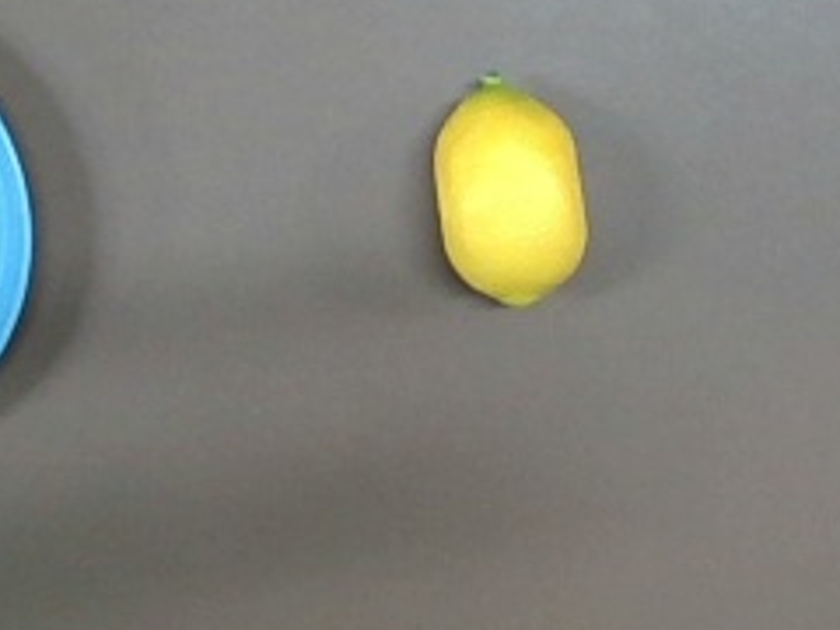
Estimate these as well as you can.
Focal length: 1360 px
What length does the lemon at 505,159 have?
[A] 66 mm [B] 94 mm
B
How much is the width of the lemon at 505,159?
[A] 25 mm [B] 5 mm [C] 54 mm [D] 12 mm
C
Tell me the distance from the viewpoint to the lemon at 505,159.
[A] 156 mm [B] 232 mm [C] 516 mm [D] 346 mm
C
